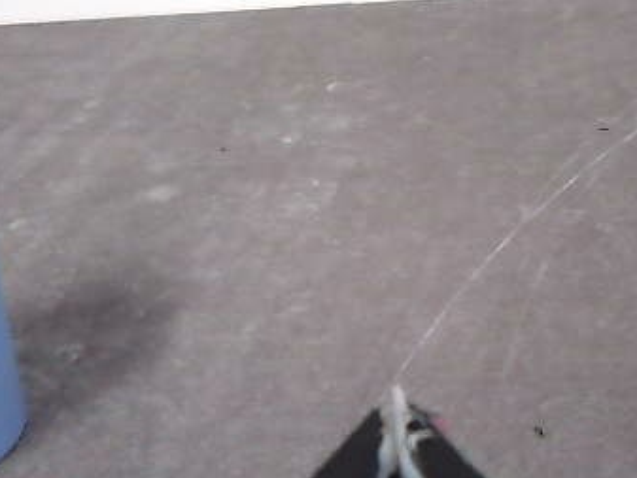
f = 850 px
**How much further from the lens than the point at 397,416 is the point at 116,269, in cm? Roughly is fine.**
29 centimetres

**What distance separates the point at 256,61 from the camera, in cm? Roughly is fine.**
64 centimetres

**For my depth test, please say which of the point at 358,218 and the point at 630,371 is the farther object.**
The point at 358,218

**I want to know how far the point at 256,191 is from the camera. [cm] Roughly is fine.**
46 centimetres

**Work out how far the point at 256,61 is from the point at 358,218. [cm] Roughly is fine.**
25 centimetres

**What's the range from the camera to the point at 29,386, in cm? Roughly is fine.**
35 centimetres

**Quick check: how far is the point at 256,191 from the point at 630,371, in cm? Roughly is fine.**
23 centimetres

